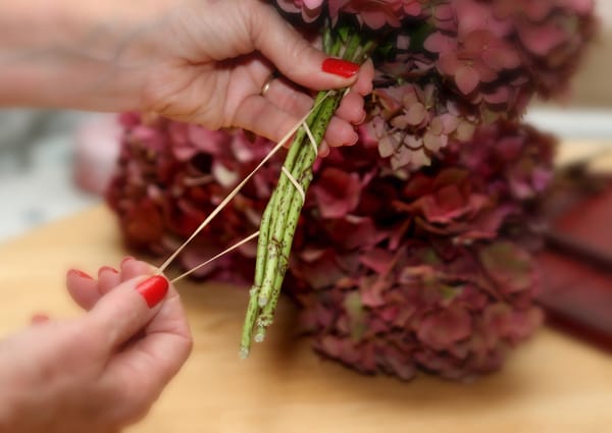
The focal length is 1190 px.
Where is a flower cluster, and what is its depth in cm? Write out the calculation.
Position in the image: (362, 237)
Edge pixels: (114, 182), (537, 280)
Size in the image = sqrt((537 - 114)^2 + (280 - 182)^2) = 434 px
True size ≈ 22.4 cm
Depth = focal length * true size / size in the image = 1190 * 22.4 / 434 = 61.4 cm
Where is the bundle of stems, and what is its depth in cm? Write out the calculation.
Position in the image: (295, 192)
Edge pixels: (243, 357), (350, 23)
Size in the image = sqrt((350 - 243)^2 + (357 - 23)^2) = 351 px
True size ≈ 15.5 cm
Depth = focal length * true size / size in the image = 1190 * 15.5 / 351 = 52.5 cm
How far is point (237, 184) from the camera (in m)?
0.641
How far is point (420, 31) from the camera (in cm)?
51.3
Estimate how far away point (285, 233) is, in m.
0.518
